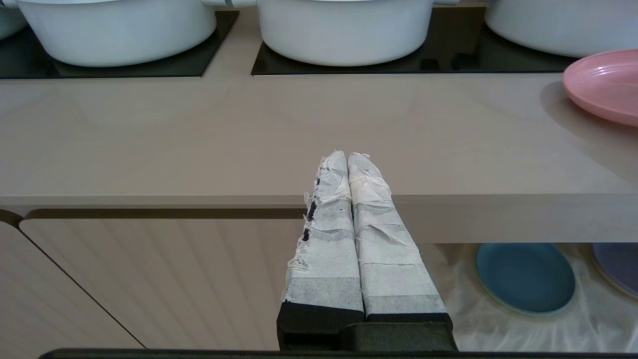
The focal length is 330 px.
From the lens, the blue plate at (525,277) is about 70.7 centimeters away.
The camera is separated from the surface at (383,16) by 47.7 centimeters.
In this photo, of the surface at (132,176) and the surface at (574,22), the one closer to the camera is the surface at (132,176).
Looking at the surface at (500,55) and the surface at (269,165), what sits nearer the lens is the surface at (269,165).
